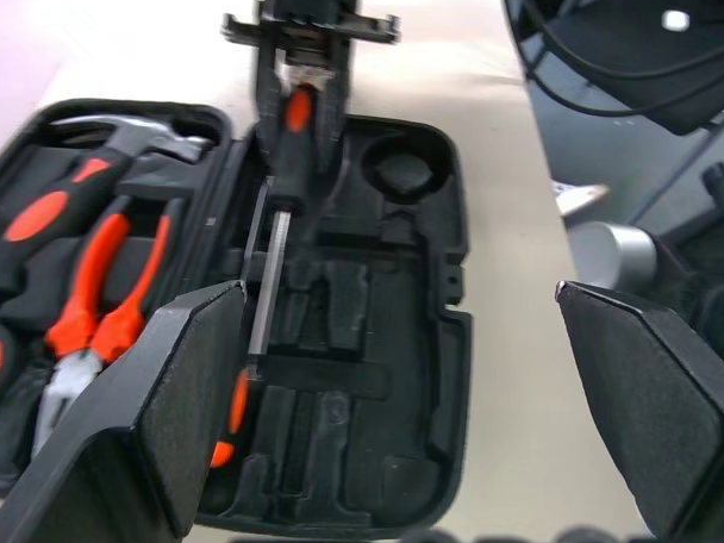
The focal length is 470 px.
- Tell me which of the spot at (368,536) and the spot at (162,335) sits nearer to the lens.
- the spot at (162,335)
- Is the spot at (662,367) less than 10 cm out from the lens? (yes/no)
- yes
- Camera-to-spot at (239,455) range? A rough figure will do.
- 20 cm
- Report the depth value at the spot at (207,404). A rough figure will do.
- 8 cm
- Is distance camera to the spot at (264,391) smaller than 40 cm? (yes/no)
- yes
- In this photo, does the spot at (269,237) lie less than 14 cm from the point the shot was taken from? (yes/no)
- no
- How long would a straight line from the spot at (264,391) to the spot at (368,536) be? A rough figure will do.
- 8 cm
